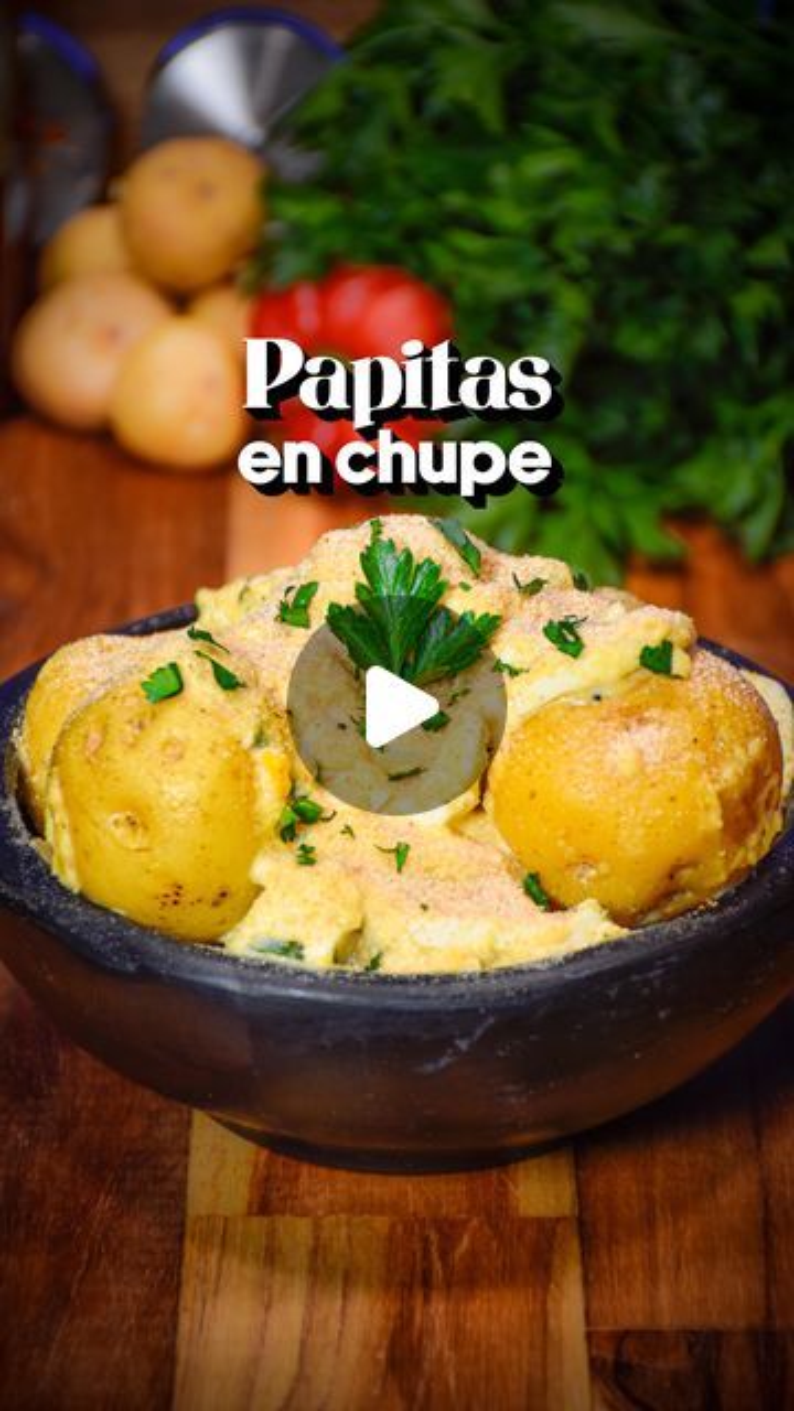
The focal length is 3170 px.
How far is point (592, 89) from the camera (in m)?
1.13
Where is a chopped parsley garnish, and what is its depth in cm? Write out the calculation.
Position in the image: (406, 618)
Edges: (356, 587), (475, 660)
Size in the image = √((475 - 356)² + (660 - 587)²) = 140 px
Actual size ≈ 3.1 cm
Depth = focal length · actual size / size in the image = 3170 · 3.1 / 140 = 70.2 cm
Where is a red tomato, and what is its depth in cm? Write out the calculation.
Position in the image: (349, 336)
Edges: (279, 433), (404, 272)
Size in the image = √((404 - 279)² + (433 - 272)²) = 204 px
Actual size ≈ 7.6 cm
Depth = focal length · actual size / size in the image = 3170 · 7.6 / 204 = 118.1 cm
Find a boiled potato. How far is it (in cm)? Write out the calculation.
Position in the image: (642, 792)
Edges: (501, 834), (779, 750)
Size in the image = √((779 - 501)² + (834 - 750)²) = 290 px
Actual size ≈ 6.3 cm
Depth = focal length · actual size / size in the image = 3170 · 6.3 / 290 = 68.9 cm
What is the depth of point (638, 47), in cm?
113.2
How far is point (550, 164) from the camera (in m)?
1.11
